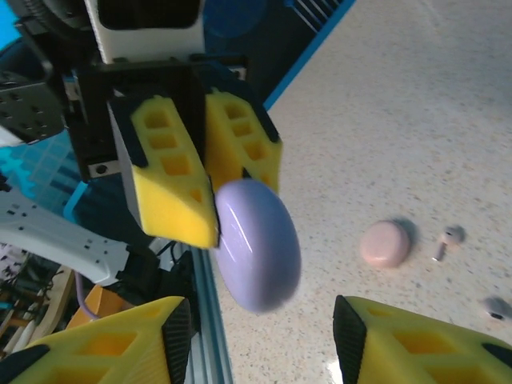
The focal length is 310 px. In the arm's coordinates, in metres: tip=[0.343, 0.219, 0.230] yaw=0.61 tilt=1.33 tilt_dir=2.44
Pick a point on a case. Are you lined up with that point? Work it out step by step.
Case: at (256, 244)
Spot straight below the gripper: below the image
Error right in the image ≈ 0.005 m
Error up in the image ≈ 0.018 m
Image right, in the arm's axes = (cos(yaw), sin(yaw)) = (cos(0.61), sin(0.61)) = (0.820, 0.573)
Image up, in the arm's axes = (-sin(yaw), cos(yaw)) = (-0.573, 0.820)
Move = error right · image right + error up · image up = 0.005 · (0.820, 0.573) + 0.018 · (-0.573, 0.820) = (-0.006, 0.018) m
Target = tip + move = (0.343, 0.219) + (-0.006, 0.018) = (0.337, 0.237) m
Length of the move = √((-0.006)² + 0.018²) = 0.019 m
Lined up (within 0.02 m)? 0.019 < 0.02, so yes
